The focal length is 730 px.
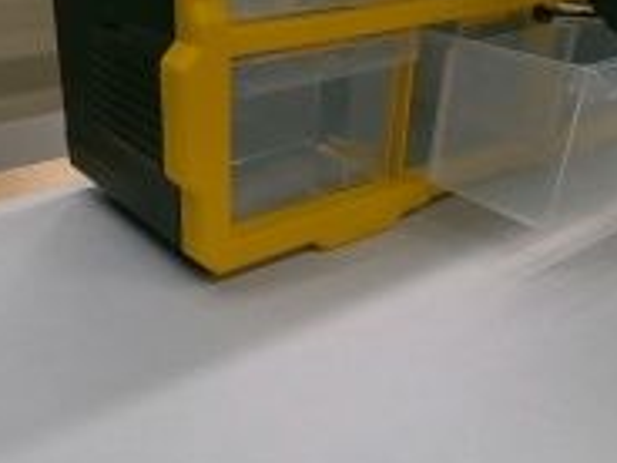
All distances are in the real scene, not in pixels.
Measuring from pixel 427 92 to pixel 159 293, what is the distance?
174mm

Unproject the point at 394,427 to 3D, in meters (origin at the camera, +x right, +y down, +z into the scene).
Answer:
(0.030, 0.071, 0.270)

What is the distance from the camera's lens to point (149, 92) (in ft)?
1.070

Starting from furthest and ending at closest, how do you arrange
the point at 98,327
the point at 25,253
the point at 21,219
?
the point at 21,219 > the point at 25,253 > the point at 98,327

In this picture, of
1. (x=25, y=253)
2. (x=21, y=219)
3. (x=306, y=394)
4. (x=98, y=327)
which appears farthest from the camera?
(x=21, y=219)

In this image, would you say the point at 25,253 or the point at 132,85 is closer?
the point at 132,85

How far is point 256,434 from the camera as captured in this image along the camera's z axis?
26.2 centimetres

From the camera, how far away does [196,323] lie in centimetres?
32.0

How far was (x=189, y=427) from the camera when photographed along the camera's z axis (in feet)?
0.859

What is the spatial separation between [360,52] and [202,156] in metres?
0.099

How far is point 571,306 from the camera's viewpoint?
355mm

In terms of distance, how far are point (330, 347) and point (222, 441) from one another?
0.238ft

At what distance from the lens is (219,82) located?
302mm

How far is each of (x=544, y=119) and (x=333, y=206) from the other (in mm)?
106

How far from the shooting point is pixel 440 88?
0.383m

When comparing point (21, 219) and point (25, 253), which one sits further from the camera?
point (21, 219)

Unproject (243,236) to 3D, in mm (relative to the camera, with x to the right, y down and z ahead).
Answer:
(-32, 2, 344)

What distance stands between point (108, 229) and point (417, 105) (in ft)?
0.592

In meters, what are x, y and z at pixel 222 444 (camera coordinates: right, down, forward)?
(-0.031, 0.075, 0.255)

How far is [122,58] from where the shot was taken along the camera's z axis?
338 mm

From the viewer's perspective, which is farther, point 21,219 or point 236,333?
point 21,219

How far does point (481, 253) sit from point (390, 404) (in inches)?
5.46

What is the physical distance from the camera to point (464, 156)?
15.14 inches
